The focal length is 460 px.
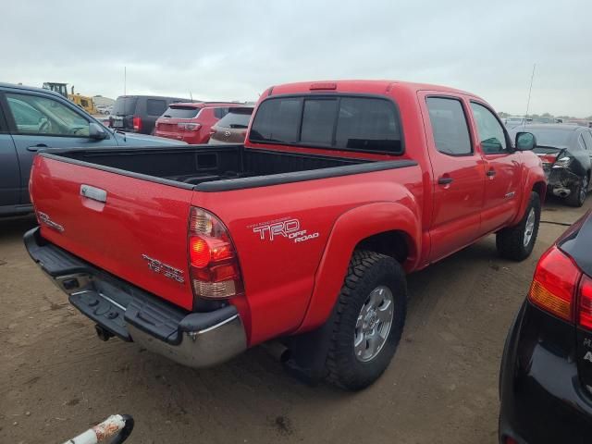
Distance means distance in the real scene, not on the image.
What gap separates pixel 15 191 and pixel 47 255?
9.74ft

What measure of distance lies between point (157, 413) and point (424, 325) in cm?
213

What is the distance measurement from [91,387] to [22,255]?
2.74 meters

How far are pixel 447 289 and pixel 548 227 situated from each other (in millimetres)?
3658

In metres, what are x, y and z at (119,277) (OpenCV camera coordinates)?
(-0.92, 0.29, 2.41)

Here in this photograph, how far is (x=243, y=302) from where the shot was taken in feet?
6.63

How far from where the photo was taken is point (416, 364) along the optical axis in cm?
314

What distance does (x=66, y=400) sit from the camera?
104 inches

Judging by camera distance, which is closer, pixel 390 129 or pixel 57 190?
pixel 57 190

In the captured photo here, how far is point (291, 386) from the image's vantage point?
2.88 m

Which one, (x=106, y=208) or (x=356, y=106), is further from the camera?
(x=356, y=106)

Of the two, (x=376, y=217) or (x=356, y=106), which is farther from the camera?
(x=356, y=106)

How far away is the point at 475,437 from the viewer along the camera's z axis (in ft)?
8.09

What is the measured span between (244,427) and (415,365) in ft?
4.14

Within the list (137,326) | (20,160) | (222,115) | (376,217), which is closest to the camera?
(137,326)

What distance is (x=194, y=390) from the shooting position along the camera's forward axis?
2.79m

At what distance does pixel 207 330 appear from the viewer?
1.91 metres

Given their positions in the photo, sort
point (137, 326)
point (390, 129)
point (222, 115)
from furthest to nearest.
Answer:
point (222, 115) > point (390, 129) > point (137, 326)

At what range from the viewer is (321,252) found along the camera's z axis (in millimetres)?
2297

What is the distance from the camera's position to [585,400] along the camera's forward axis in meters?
1.51

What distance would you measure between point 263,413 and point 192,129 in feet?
29.4

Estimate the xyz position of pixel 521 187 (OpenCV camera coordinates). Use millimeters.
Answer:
(2290, -353, 4711)

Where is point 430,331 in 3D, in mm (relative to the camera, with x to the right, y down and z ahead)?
(1044, 851, 3596)
